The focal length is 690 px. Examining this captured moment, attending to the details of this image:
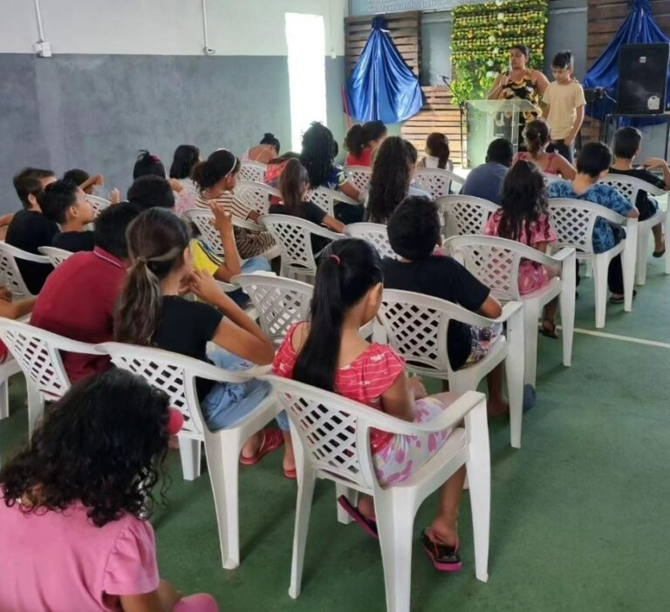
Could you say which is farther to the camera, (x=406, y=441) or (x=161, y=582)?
(x=406, y=441)

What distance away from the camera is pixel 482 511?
2.02m

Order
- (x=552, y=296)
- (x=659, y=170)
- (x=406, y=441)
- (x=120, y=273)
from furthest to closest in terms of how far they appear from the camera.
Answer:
(x=659, y=170) → (x=552, y=296) → (x=120, y=273) → (x=406, y=441)

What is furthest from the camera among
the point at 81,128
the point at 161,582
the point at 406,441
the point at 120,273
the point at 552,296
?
the point at 81,128

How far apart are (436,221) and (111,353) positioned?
1.16 metres

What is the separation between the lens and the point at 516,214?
3.26 metres

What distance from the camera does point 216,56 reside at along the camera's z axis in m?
7.82

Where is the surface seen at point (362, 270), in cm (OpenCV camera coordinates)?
(7, -9, 178)

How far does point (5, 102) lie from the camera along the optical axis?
570cm

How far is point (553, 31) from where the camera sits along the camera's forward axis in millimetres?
8445

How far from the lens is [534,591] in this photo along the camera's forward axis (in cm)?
200

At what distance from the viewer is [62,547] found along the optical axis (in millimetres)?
1153

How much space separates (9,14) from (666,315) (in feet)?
17.7

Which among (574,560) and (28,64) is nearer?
(574,560)

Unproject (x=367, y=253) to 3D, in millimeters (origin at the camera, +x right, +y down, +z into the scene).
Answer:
(84, -136, 1794)

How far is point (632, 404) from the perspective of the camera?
9.96ft

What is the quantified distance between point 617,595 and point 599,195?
8.16 feet

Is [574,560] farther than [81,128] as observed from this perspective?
No

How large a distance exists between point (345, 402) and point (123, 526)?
0.60 metres

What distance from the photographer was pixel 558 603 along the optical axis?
1.96m

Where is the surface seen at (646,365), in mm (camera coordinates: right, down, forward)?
(1526, 293, 3408)

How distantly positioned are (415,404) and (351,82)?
867cm

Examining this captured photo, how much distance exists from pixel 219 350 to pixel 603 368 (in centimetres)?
196
